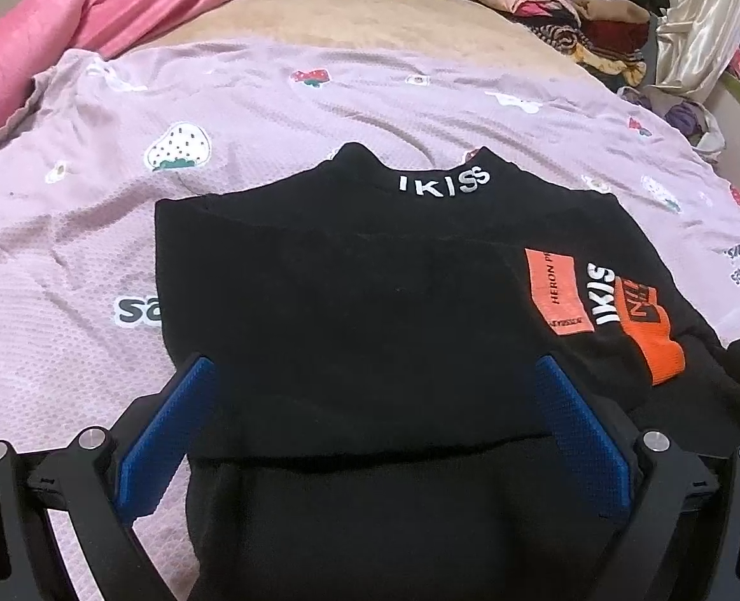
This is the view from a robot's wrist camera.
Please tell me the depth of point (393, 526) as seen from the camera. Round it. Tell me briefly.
From the lens, point (393, 526) is about 0.15m away.

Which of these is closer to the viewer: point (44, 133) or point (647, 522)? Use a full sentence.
Comparing point (44, 133) and point (647, 522), the smaller distance from the camera belongs to point (647, 522).

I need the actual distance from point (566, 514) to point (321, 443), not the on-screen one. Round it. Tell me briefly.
Point (566, 514) and point (321, 443) sit about 0.13m from each other.

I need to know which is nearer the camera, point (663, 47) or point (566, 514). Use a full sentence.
Of point (566, 514) and point (663, 47), the one nearer the lens is point (566, 514).

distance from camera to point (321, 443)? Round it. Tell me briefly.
The depth at point (321, 443) is 0.16m.

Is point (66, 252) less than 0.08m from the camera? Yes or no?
no

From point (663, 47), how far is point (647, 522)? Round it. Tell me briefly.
Measured point to point, point (663, 47) and point (647, 522) are 2.18m apart.

